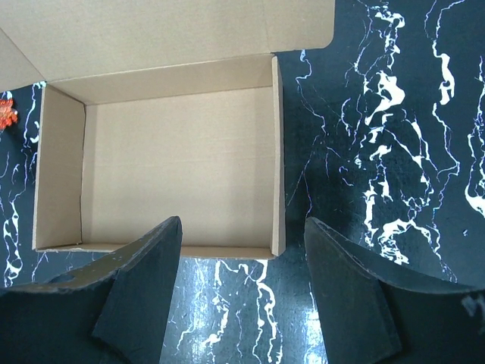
Decreasing the gripper's distance from the small orange-red scrap at pixel (9, 117) requires a lateral move to the left.
Left/right direction to push the small orange-red scrap at pixel (9, 117) to the box at pixel (162, 110): right.
